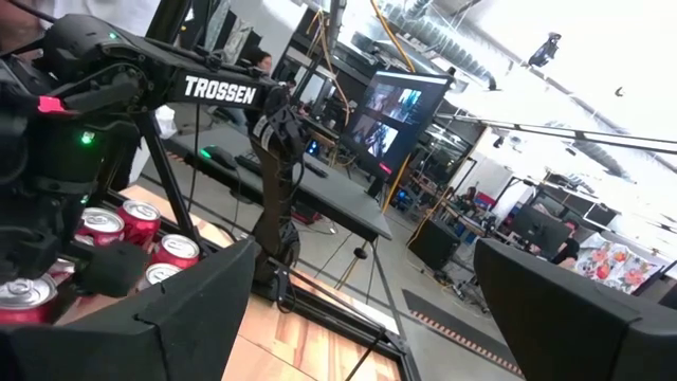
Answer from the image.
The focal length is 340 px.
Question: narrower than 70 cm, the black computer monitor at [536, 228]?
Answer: Yes.

